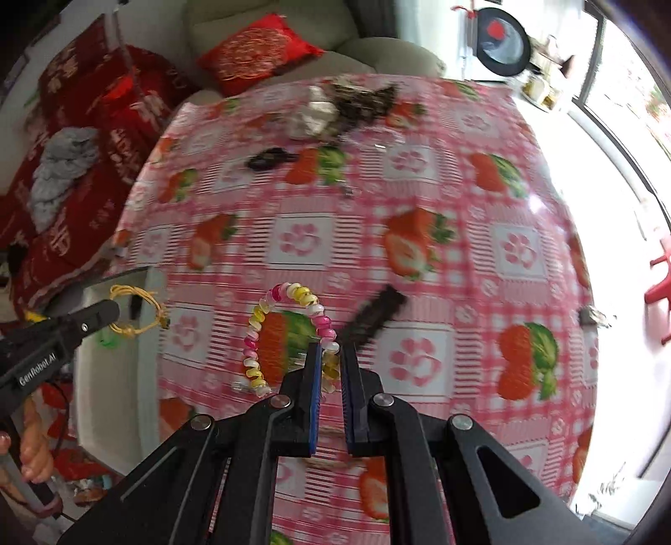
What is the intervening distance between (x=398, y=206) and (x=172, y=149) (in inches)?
20.02

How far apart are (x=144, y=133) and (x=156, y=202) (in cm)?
62.7

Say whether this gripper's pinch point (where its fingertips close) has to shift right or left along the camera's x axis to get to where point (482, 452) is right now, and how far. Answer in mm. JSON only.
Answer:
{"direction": "right", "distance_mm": 39}

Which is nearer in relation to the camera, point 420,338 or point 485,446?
point 485,446

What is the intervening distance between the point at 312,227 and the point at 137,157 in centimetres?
96.2

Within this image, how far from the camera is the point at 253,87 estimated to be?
26.52 inches

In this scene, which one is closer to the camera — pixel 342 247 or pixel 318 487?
pixel 318 487

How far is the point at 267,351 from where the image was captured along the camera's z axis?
250mm

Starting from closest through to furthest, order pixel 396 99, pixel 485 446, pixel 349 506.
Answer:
pixel 485 446 → pixel 349 506 → pixel 396 99

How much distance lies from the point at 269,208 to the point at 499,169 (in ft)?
1.058

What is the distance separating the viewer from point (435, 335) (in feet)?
0.737

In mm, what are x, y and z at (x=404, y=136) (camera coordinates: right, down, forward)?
(112, -218, 320)

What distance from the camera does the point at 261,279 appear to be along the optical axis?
280 mm

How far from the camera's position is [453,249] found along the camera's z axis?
0.821 feet

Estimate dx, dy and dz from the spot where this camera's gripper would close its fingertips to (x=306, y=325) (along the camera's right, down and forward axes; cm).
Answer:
(-2.3, 0.2, 12.3)

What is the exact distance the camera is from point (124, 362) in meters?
0.272

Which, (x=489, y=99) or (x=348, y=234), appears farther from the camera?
(x=489, y=99)

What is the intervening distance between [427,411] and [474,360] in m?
0.066

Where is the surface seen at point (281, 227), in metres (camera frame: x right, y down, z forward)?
(-0.056, -0.070, 0.299)

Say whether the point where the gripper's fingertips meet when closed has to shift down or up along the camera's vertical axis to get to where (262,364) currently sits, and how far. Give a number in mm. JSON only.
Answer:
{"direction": "down", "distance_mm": 42}

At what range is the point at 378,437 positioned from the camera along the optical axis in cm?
6.3

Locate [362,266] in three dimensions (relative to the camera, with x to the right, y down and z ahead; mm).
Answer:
(35, -21, 263)

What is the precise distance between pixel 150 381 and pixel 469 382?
1.158ft

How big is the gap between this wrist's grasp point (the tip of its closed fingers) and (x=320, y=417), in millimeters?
125

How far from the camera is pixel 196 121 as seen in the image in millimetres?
466

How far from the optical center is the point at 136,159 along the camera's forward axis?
72.3cm

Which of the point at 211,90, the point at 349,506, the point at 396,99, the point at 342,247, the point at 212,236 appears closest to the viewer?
the point at 349,506
